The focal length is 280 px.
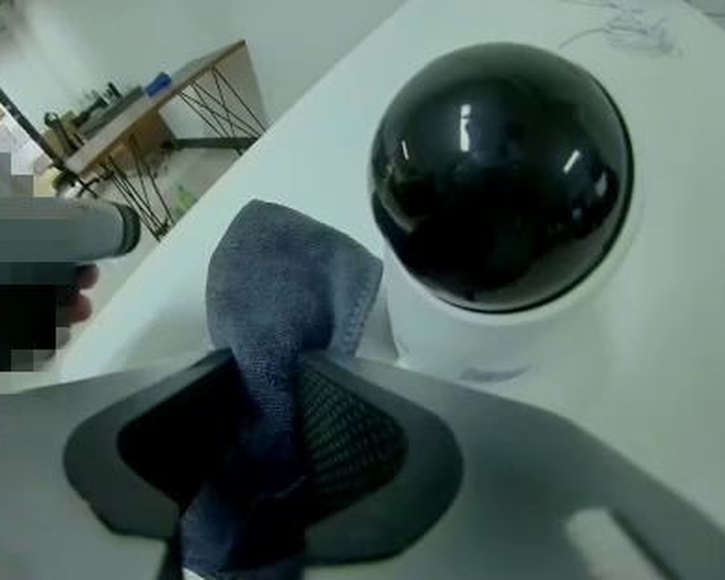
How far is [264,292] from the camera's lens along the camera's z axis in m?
0.110

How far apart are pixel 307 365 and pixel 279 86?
55.79 inches

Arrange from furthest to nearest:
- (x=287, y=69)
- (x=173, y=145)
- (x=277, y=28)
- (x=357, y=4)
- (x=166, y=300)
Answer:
1. (x=173, y=145)
2. (x=287, y=69)
3. (x=277, y=28)
4. (x=357, y=4)
5. (x=166, y=300)

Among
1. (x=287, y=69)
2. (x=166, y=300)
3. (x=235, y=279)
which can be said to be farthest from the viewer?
(x=287, y=69)

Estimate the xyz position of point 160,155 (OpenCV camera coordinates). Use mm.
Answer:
(-1754, -1146, 1842)

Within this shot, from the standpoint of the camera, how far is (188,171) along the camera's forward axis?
1703 mm

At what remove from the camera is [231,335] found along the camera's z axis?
10.4cm

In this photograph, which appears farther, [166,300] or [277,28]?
[277,28]

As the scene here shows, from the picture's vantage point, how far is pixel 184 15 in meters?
0.748

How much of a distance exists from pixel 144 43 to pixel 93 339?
2.013 m

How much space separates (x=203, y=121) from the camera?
1.485m

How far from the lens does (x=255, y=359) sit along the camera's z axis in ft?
0.345

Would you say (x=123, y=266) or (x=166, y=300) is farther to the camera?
(x=123, y=266)

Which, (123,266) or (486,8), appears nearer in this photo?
(486,8)

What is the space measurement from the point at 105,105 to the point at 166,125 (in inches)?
31.19

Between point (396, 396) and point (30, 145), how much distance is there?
4.880 m

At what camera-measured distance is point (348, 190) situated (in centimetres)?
19.9

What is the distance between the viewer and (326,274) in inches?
4.75

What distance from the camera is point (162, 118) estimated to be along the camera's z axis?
5.310 ft

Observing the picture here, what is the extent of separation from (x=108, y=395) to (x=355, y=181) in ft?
0.640

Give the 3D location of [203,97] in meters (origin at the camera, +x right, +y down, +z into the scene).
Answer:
(-0.904, -1.135, 1.218)

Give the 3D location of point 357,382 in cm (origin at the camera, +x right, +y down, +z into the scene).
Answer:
(-0.1, 3.0, 9.4)

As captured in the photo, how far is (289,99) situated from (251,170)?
3.987 feet
